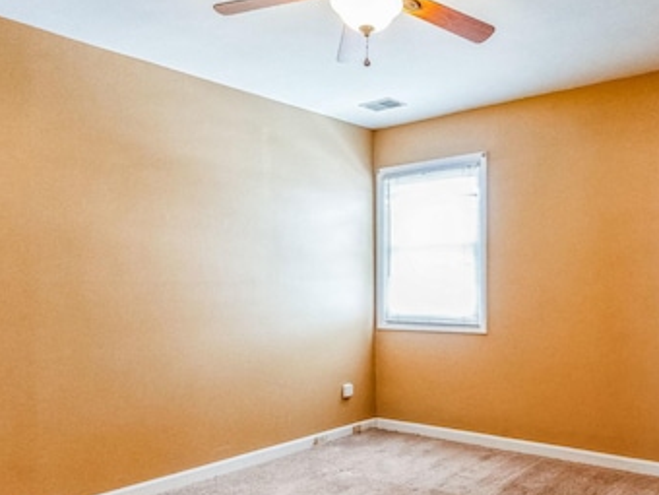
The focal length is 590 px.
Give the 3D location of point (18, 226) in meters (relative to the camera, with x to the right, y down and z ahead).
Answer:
(-1.55, -0.10, 3.42)

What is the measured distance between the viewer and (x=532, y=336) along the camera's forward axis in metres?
4.11

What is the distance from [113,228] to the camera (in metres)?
3.76

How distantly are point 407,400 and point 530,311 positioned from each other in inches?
54.6

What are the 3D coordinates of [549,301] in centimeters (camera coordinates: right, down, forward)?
(159, 39, 402)

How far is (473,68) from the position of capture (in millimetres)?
3715

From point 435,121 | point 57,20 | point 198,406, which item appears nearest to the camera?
point 57,20

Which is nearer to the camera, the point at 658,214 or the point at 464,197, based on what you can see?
the point at 658,214

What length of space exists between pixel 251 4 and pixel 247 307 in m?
2.34

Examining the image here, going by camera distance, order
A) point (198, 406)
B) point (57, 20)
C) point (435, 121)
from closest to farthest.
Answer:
point (57, 20)
point (198, 406)
point (435, 121)

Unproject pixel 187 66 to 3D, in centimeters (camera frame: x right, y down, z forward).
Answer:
(-85, -112, 403)

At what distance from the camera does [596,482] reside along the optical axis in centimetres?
336

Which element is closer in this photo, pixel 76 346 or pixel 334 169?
pixel 76 346

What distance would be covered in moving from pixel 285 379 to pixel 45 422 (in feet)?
5.19

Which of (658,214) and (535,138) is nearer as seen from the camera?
(658,214)

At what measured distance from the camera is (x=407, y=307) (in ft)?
16.4

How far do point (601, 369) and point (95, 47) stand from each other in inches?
145

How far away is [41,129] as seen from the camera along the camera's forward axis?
3.53 meters

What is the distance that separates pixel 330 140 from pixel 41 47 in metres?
2.07

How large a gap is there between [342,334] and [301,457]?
1038 millimetres

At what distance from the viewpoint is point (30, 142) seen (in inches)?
137

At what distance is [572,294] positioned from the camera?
3.89m

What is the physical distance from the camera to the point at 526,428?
4.10 meters
